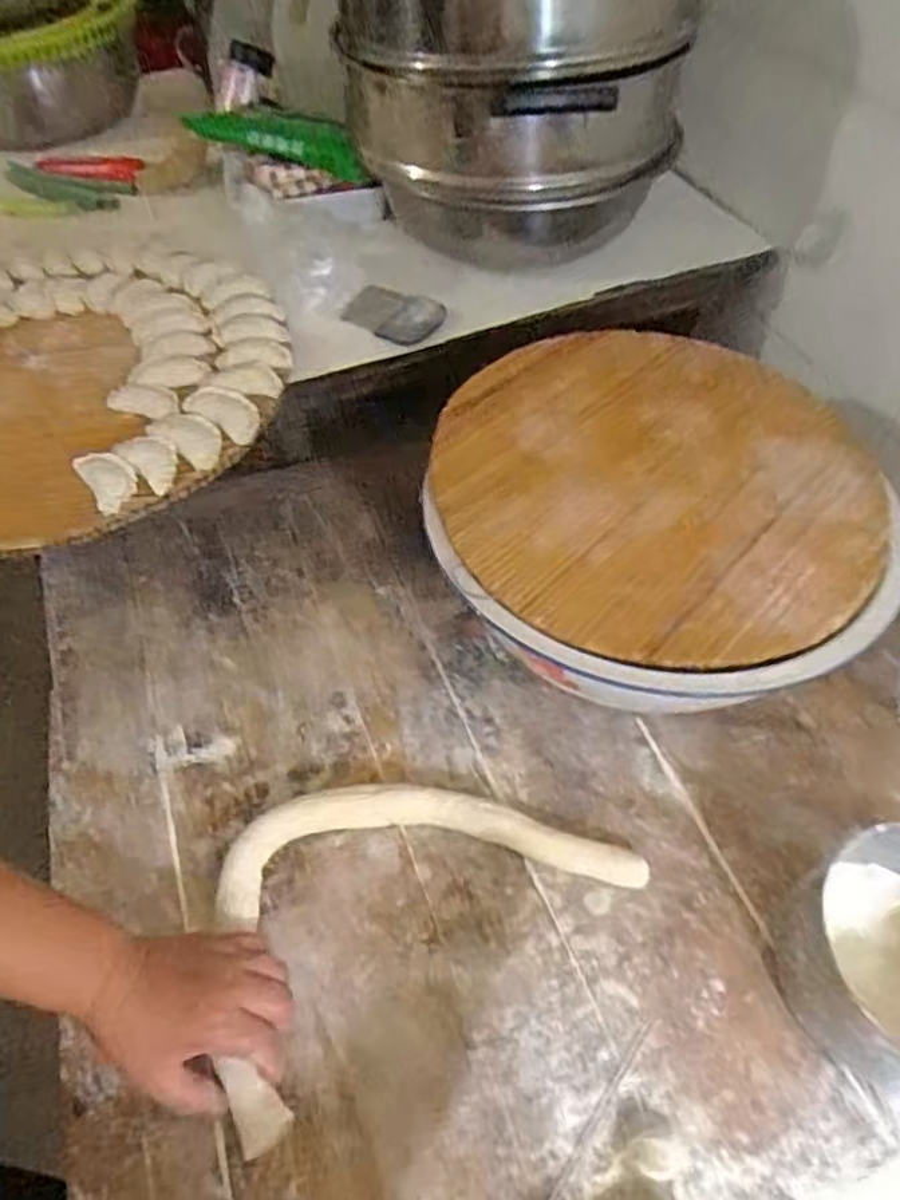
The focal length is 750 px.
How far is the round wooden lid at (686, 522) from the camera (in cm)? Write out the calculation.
Opposite edges: (428, 496), (888, 496)
Actual size ≈ 38.0 cm
Size in pixels = 888 − 428 = 460 px
Distance = focal length × actual size / size in pixels = 750 × 38.0 / 460 = 62.0 cm
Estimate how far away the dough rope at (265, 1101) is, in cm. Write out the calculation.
Opposite edges: (239, 1146), (645, 859)
Actual size ≈ 35.7 cm
Size in pixels = √((645 − 239)² + (1146 − 859)²) = 497 px
Distance = focal length × actual size / size in pixels = 750 × 35.7 / 497 = 53.9 cm
